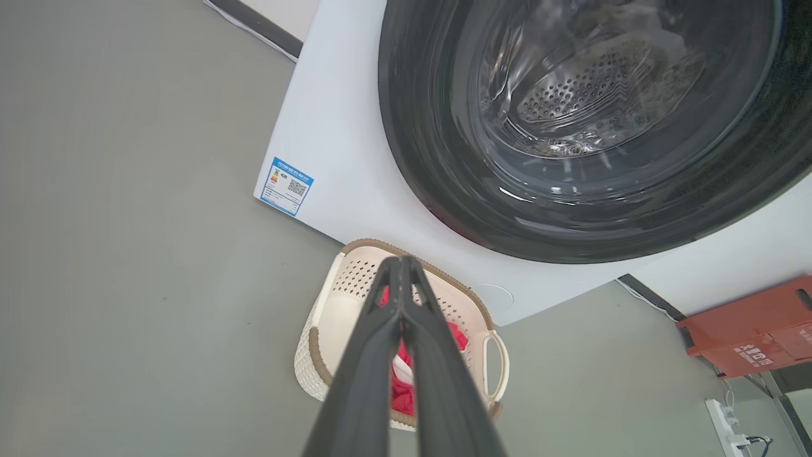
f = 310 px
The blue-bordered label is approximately 7.5 centimetres in width.
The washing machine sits 44.5 centimetres from the camera.
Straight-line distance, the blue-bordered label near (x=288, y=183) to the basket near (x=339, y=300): 23.2 centimetres.
